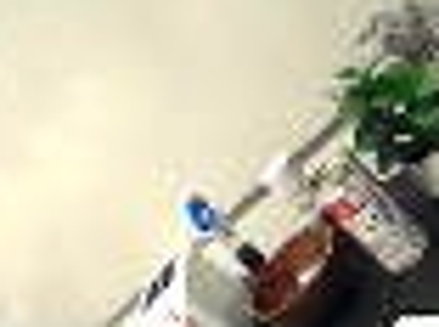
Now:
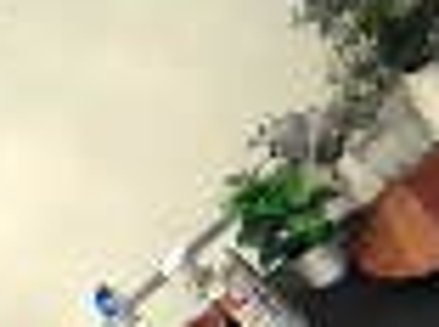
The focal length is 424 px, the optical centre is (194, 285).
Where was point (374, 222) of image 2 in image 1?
out of view
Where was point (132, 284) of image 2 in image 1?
[229, 197]
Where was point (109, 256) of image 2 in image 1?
[202, 171]
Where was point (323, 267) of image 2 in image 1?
out of view
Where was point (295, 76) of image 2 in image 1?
out of view
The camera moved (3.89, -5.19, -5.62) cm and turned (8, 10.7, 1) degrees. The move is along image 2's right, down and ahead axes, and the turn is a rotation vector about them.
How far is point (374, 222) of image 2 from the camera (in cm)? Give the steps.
In image 1: out of view, so can't triangulate
Estimated depth ≈ 64.3 cm
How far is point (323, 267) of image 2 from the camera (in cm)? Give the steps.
In image 1: out of view, so can't triangulate
Estimated depth ≈ 65.6 cm
